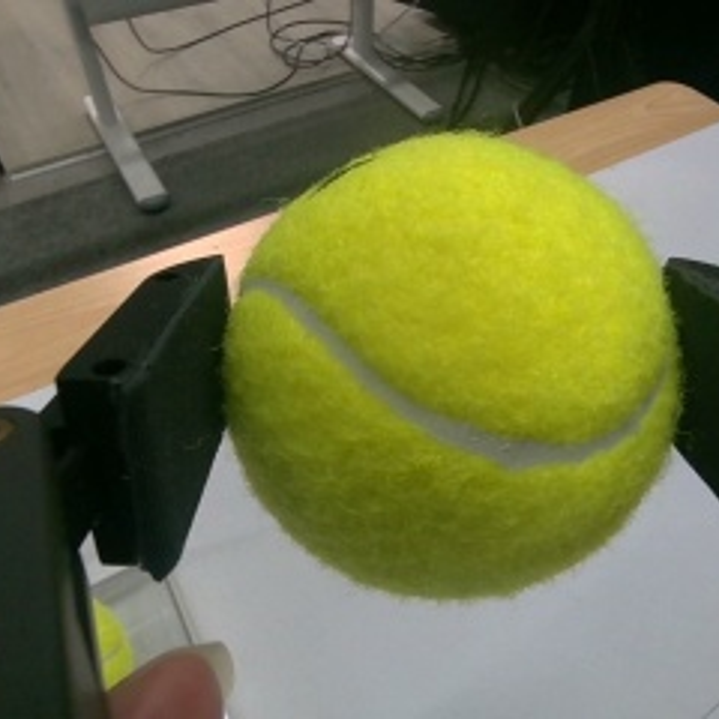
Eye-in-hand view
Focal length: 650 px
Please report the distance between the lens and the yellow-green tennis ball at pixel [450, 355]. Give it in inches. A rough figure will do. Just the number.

3

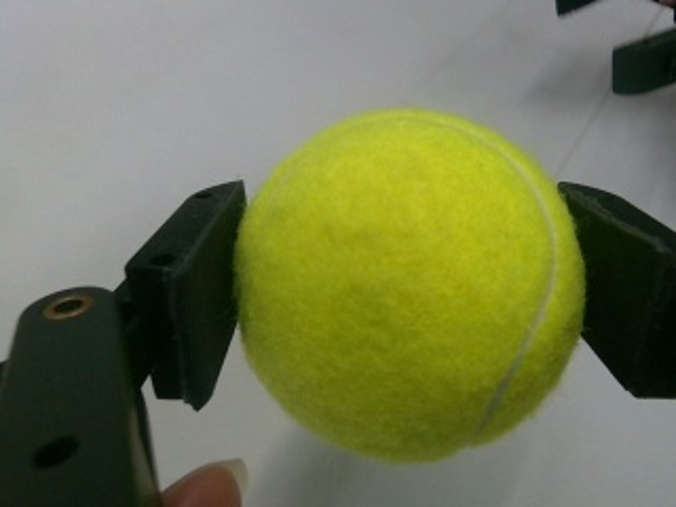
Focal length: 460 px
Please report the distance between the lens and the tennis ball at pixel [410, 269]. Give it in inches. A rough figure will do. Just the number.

3

